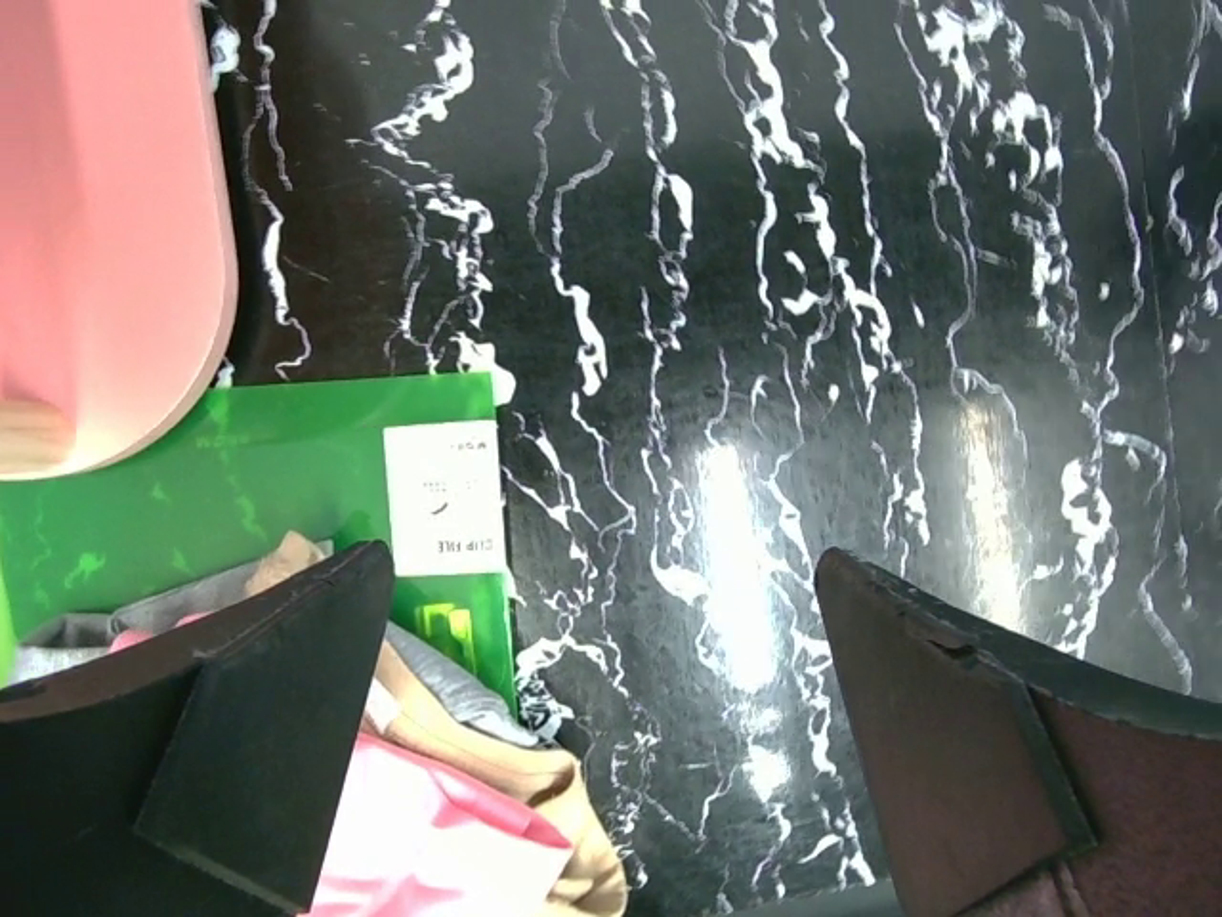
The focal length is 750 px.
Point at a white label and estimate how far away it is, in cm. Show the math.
Location: (443, 467)
Opposite edges: (439, 425), (450, 573)
Size in the image = sqrt((450 - 439)^2 + (573 - 425)^2) = 148 px
True size: about 7.0 cm
Distance from the camera = focal length * true size / size in the image = 750 * 7.0 / 148 = 35.5 cm
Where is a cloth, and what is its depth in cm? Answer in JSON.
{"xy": [541, 778], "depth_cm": 33.3}
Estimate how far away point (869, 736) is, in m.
0.120
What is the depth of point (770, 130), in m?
0.367
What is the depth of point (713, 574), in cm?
37.3
